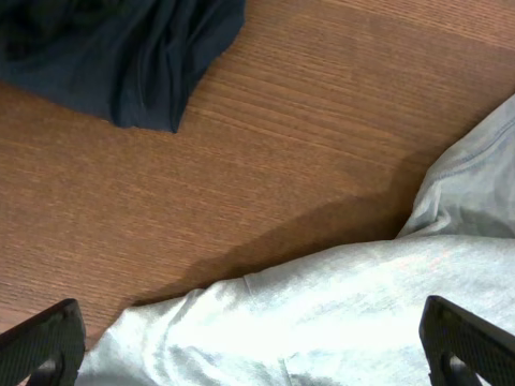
Query: Is 100 millimetres more than the distance from the fingertips to the navy garment at 112,57?
Result: Nope.
